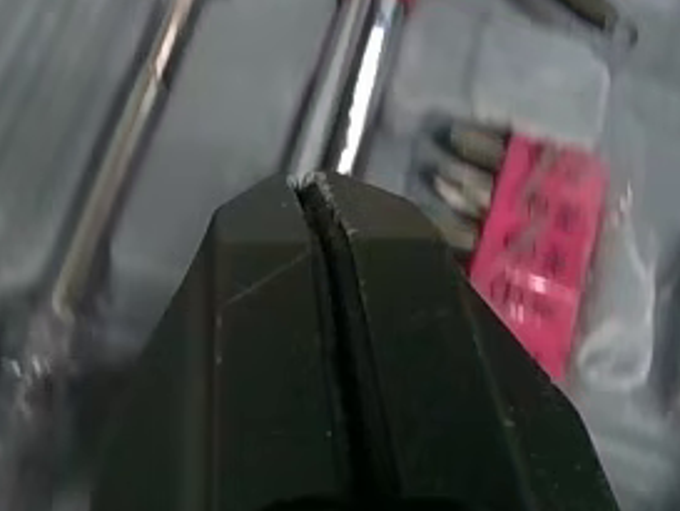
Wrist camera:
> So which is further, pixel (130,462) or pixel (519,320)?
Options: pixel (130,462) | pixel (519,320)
pixel (519,320)
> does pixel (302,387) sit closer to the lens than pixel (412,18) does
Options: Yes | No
Yes
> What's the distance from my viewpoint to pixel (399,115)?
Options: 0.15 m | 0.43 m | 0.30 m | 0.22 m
0.15 m
